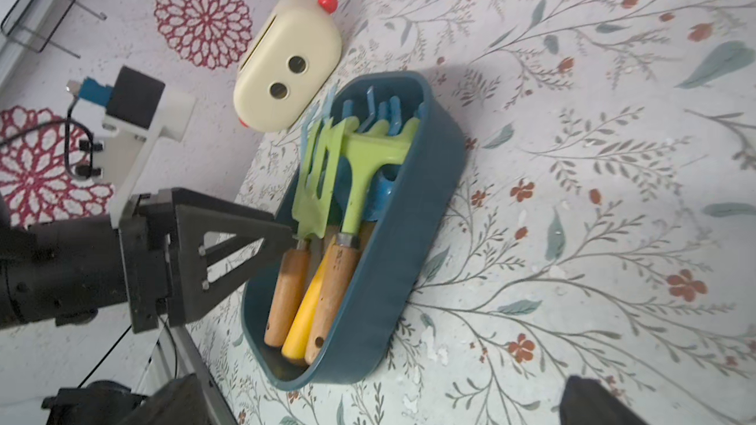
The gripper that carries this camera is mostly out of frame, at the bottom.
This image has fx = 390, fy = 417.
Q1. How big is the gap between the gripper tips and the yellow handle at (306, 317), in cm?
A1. 21.9

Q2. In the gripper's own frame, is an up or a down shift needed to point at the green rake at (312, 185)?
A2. down

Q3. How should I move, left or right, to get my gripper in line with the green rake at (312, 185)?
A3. left

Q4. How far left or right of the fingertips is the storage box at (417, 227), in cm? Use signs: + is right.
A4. 2.5

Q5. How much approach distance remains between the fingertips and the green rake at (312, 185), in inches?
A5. 9.2

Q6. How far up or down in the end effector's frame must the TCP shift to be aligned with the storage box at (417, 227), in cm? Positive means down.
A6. 6.9

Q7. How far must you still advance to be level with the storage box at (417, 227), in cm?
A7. 18.1

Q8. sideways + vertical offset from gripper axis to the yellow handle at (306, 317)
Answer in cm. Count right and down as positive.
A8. (-6.0, 13.4)

